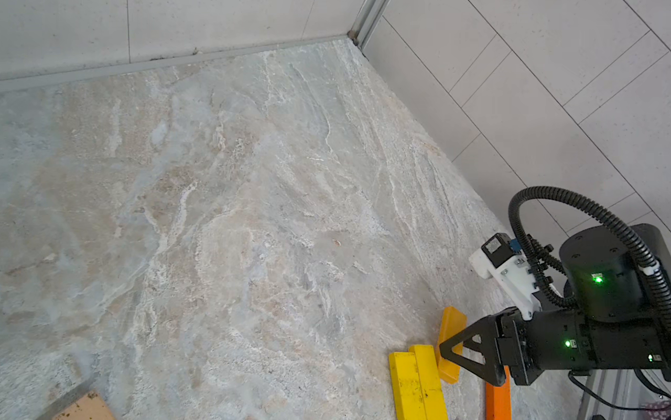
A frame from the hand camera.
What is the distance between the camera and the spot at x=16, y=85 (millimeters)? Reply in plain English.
The spot at x=16, y=85 is at a depth of 363 mm.
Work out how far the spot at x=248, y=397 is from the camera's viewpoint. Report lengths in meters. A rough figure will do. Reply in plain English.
The estimated depth of the spot at x=248, y=397 from the camera is 0.30 m.
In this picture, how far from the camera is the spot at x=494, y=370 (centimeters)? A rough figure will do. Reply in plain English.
The distance from the camera to the spot at x=494, y=370 is 35 cm.
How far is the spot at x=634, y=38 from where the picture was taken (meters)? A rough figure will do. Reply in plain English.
The z-distance from the camera to the spot at x=634, y=38 is 0.51 m.
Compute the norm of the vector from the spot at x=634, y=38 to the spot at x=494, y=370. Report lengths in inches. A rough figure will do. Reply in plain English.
The spot at x=634, y=38 and the spot at x=494, y=370 sit about 19 in from each other.
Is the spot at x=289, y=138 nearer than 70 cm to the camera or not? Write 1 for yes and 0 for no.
1
